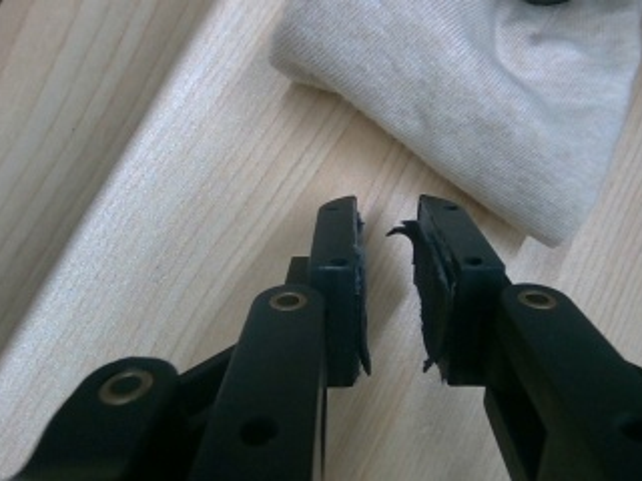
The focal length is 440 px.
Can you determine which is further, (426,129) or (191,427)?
(426,129)

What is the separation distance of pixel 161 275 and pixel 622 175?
5.30 inches

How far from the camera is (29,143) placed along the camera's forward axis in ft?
0.373

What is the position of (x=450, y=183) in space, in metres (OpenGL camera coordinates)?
(0.036, 0.016, -0.120)

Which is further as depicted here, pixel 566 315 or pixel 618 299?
pixel 618 299

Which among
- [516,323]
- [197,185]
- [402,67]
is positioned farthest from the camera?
[197,185]

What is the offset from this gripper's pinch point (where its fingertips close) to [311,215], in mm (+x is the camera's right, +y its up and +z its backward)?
(-16, 2, -10)

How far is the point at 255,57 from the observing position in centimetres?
11.9

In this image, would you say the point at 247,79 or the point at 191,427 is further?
the point at 247,79

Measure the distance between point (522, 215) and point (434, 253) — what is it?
3.8 cm

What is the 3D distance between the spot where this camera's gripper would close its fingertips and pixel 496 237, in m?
0.038

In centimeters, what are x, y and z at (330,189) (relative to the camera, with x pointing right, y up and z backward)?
(0.3, 1.4, -11.8)

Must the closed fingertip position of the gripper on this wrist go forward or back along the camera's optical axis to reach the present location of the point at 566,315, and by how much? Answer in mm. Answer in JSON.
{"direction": "back", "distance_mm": 42}

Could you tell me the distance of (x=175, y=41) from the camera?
11.8 cm

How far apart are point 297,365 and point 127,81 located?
9.4 centimetres

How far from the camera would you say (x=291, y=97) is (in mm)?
119

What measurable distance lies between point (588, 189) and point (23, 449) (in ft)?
0.489

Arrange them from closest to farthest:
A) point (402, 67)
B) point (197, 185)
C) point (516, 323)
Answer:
1. point (516, 323)
2. point (402, 67)
3. point (197, 185)

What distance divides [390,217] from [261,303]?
55 mm

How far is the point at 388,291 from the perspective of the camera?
116 mm

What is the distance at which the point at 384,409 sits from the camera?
0.113m

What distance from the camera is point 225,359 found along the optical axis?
7.3 cm

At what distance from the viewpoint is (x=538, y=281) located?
119 mm

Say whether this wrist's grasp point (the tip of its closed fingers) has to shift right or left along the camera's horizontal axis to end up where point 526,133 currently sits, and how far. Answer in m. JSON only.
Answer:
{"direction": "right", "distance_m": 0.035}

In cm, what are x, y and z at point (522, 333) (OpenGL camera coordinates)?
(3.0, -1.4, -6.2)

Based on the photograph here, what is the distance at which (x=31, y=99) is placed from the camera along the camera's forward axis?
11.5 cm
